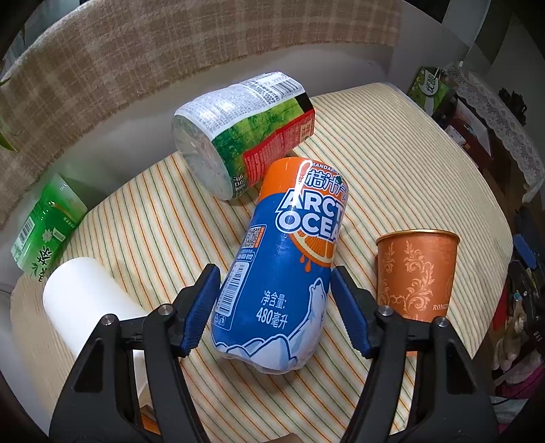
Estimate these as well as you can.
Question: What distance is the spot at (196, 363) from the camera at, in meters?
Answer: 0.121

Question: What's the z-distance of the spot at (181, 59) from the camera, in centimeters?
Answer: 14.8

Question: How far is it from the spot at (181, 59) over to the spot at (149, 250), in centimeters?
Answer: 18.4

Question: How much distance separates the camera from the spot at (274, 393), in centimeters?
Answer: 11.5

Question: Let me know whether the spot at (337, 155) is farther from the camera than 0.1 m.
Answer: yes

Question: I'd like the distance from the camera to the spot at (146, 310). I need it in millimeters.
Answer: 134

